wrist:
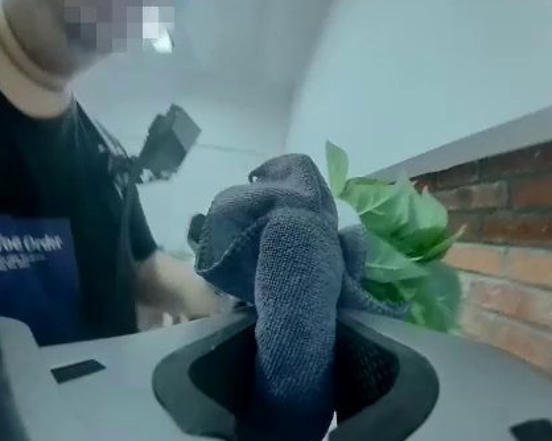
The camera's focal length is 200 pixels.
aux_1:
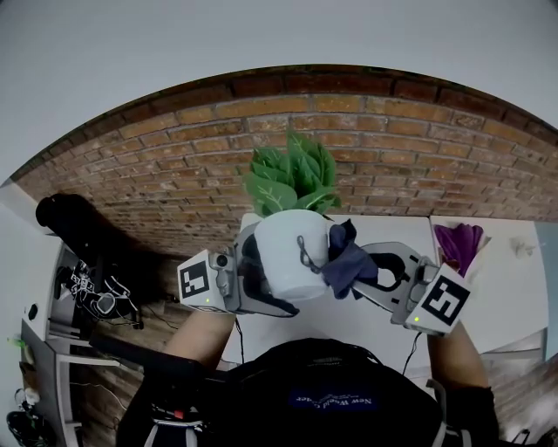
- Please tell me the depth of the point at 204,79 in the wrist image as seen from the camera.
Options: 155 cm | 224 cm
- 224 cm
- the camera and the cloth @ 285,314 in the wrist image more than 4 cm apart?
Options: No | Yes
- Yes
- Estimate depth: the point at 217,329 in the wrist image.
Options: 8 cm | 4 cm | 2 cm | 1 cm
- 8 cm
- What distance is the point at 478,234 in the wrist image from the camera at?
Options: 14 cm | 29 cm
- 29 cm
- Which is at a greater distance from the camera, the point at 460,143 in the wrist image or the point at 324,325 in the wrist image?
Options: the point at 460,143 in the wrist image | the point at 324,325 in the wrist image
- the point at 460,143 in the wrist image
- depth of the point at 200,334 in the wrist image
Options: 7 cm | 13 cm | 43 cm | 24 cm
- 7 cm
